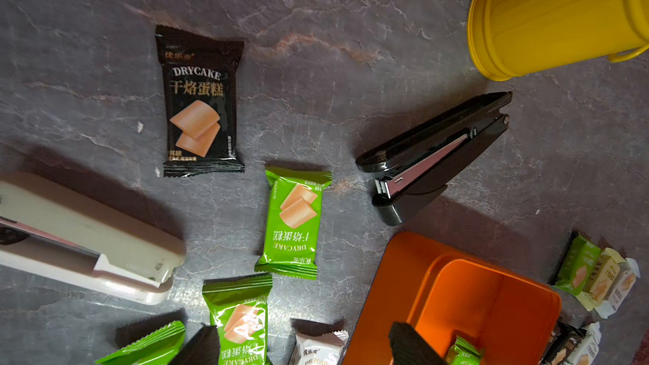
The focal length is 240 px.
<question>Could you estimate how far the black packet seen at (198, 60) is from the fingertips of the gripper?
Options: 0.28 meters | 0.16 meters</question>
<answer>0.16 meters</answer>
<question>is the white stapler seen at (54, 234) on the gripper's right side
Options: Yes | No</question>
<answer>No</answer>
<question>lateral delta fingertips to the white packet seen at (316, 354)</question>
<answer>0.01 meters right</answer>
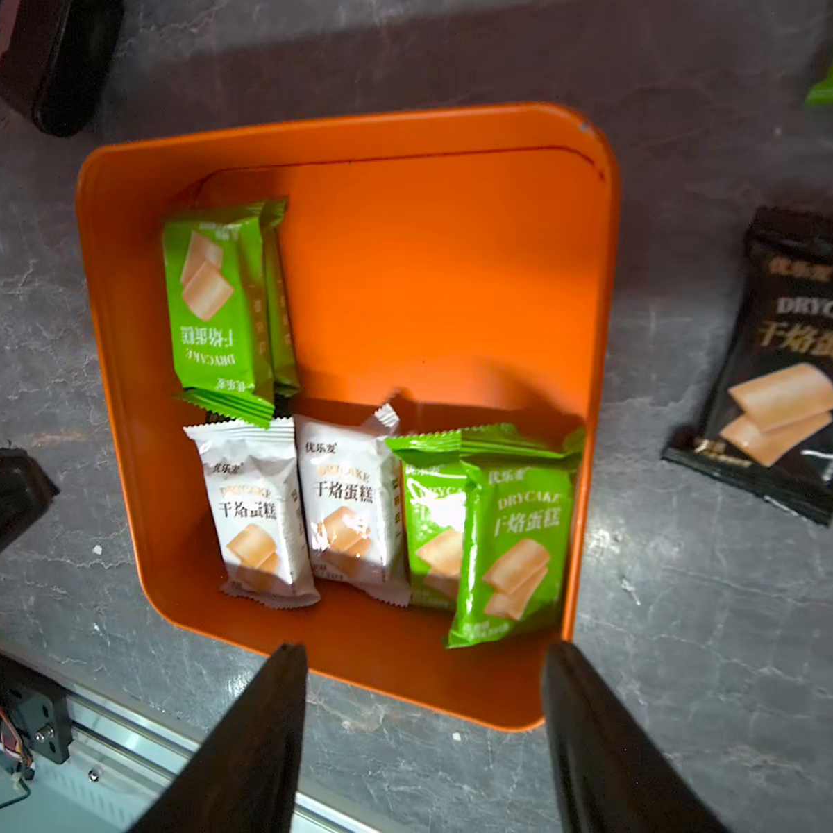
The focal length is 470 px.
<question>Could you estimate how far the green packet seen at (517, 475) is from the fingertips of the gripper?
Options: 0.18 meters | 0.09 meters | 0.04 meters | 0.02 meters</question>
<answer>0.09 meters</answer>
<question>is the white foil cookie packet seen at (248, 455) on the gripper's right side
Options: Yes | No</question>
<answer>No</answer>
